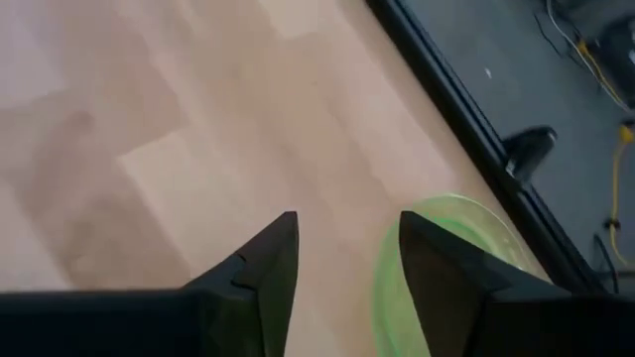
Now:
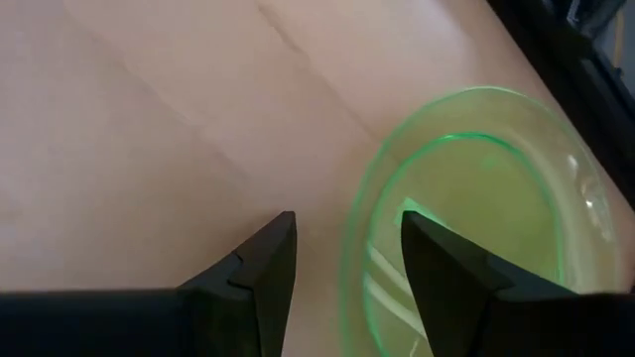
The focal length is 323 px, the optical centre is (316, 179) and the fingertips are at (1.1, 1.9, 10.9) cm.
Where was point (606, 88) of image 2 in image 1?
[533, 210]
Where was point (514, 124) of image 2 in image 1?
[477, 221]
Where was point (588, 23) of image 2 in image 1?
[519, 174]
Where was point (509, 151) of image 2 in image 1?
[473, 236]
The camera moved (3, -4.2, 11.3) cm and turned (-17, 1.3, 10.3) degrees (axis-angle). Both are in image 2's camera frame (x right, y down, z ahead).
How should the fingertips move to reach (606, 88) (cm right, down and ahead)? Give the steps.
In image 1: (533, 210)
Lens distortion: small
Without the rotation = (533, 210) rotated by (17, -1.3, -10.3) degrees = (523, 74)
Shift in x = 523 - 606 = -83 px
Pixels from centre = 523 - 316 = 207 px
Depth = (focal length * move right - pixels from centre * move ahead) / shift = (323 * 3 - 207 * 11.3) / (-83) = (969 - 2339.1) / (-83) = -1370.1 / (-83) = 16.5 cm
Right of the camera ≈ 15.0 cm
Down from the camera ≈ -4.7 cm
From the fingertips = (right, down, depth) - fingertips = (15.0, -4.7, 16.5) - (1.1, 1.9, 10.9) = (13.9, -6.6, 5.6) cm
Between the fingers? no
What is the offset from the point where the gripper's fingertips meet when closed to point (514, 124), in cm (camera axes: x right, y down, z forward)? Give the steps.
In image 1: (477, 221)
Lens distortion: small
Without the rotation = (477, 221) rotated by (17, -1.3, -10.3) degrees = (467, 96)
Shift in x = 467 - 514 = -47 px
Pixels from centre = 467 - 316 = 151 px
Depth = (focal length * move right - pixels from centre * move ahead) / shift = (323 * 3 - 151 * 11.3) / (-47) = (969 - 1706.3) / (-47) = -737.3 / (-47) = 15.7 cm
Right of the camera = (x - centre x) * depth / focal length = (514 - 316) * 15.7 / 323 = 9.6 cm
Down from the camera = (y - centre y) * depth / focal length = (124 - 179) * 15.7 / 323 = -2.7 cm
From the fingertips = (right, down, depth) - fingertips = (9.6, -2.7, 15.7) - (1.1, 1.9, 10.9) = (8.5, -4.6, 4.8) cm
Between the fingers? no
